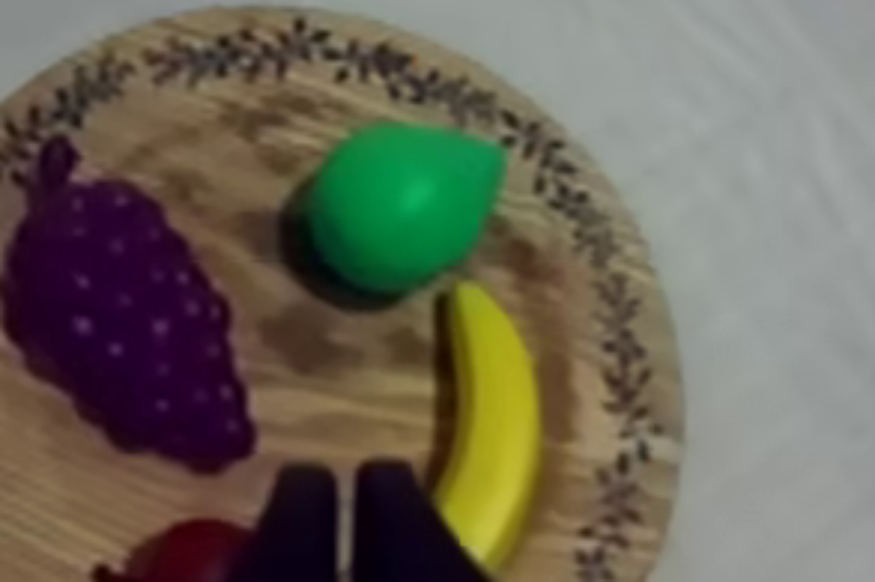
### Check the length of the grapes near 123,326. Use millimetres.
About 118 millimetres.

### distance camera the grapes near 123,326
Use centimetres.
About 40.4 centimetres.

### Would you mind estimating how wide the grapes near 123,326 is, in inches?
About 2.8 inches.

